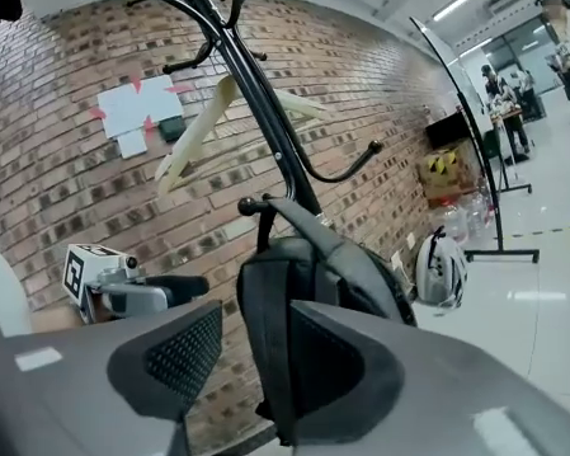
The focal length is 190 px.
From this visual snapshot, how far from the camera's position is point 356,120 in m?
1.045

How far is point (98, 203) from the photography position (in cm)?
44.7

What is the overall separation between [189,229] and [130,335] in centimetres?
60.2

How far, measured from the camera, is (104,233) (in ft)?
1.503

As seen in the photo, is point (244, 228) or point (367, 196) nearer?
point (244, 228)

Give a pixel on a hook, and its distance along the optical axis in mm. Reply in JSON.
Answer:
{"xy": [262, 205], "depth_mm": 215}

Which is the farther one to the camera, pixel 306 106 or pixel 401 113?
pixel 401 113

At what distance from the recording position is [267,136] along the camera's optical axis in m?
0.278

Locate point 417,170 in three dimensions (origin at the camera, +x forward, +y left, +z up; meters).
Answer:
(1.385, -1.079, 0.435)

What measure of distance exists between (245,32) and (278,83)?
0.399 metres

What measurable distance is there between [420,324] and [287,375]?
1.259m

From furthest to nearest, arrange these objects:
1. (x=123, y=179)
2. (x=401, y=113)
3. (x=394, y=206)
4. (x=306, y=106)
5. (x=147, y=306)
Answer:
(x=401, y=113), (x=394, y=206), (x=123, y=179), (x=306, y=106), (x=147, y=306)

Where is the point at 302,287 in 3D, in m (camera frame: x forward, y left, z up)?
(0.239, -0.023, -0.075)

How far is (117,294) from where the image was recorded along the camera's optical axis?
0.536 ft

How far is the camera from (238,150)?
0.358 metres

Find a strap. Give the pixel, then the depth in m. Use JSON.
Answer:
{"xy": [267, 343], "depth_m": 0.247}

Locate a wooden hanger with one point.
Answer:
(193, 140)

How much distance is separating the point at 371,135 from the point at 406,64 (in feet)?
6.102

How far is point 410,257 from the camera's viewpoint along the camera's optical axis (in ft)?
4.074

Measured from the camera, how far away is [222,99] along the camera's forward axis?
305 mm
